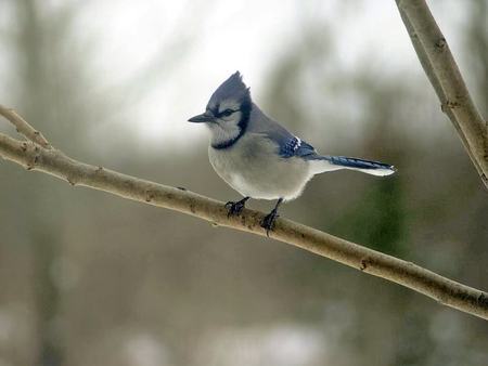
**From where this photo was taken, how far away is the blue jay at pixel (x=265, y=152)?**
117.3 cm

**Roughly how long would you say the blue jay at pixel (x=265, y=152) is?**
24.5 cm

